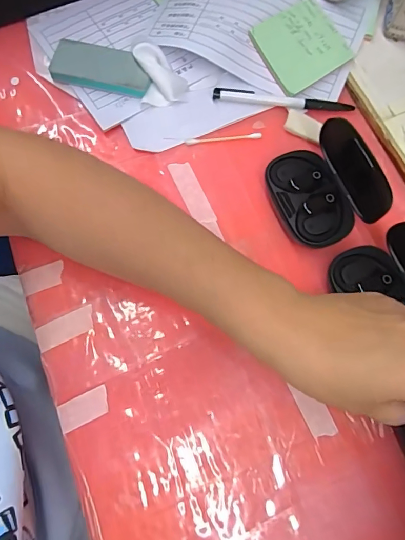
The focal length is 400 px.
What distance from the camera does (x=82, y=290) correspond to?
1.086 ft

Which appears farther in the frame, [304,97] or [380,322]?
[304,97]

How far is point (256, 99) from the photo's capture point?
1.228 feet

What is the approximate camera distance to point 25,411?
0.35 m

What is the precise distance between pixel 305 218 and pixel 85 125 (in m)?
0.22

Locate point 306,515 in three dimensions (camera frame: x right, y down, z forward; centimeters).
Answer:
(7.3, 16.9, 30.3)

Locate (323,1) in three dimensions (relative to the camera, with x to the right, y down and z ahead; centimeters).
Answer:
(12.2, -27.0, 37.7)

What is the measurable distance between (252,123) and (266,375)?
0.23 meters

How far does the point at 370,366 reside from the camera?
238 millimetres

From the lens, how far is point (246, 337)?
24.7 centimetres

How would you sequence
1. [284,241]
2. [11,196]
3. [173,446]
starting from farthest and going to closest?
[284,241] > [173,446] > [11,196]

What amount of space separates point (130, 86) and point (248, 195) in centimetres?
14.8

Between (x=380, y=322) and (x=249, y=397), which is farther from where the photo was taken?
(x=249, y=397)

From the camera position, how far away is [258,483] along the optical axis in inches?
12.07

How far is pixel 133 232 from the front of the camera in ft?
0.85

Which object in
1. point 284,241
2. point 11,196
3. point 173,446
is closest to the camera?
point 11,196

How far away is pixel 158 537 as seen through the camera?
296 mm

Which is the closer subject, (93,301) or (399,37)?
(93,301)

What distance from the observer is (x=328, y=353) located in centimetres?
24.2

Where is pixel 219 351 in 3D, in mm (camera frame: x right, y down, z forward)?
(14, 61, 326)

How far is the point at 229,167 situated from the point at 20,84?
218 millimetres

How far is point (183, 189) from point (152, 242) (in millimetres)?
113

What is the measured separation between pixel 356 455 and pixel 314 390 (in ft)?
0.32
